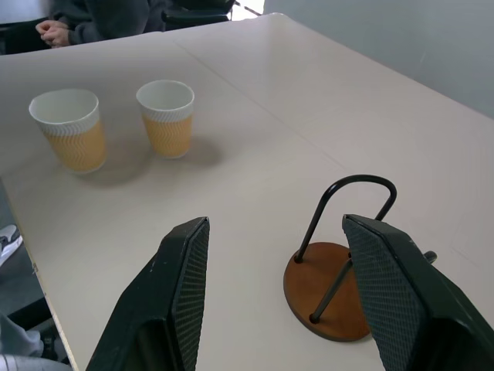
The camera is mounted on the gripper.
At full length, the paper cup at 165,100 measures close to 99 millimeters.
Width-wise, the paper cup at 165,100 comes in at 60 millimeters.
